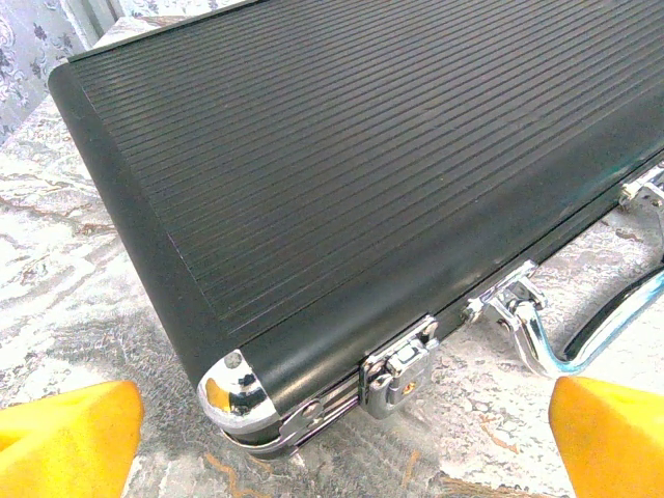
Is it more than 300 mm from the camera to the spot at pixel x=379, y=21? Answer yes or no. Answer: No
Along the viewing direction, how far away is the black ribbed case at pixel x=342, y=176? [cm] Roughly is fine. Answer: Somewhere near 14 cm.
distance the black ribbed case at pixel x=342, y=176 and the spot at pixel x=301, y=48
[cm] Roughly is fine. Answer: About 9 cm.
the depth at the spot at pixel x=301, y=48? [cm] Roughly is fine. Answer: Roughly 19 cm from the viewpoint.
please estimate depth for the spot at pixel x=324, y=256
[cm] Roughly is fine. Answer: The depth is 12 cm.
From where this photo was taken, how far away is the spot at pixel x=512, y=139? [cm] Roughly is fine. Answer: It's 14 cm away.
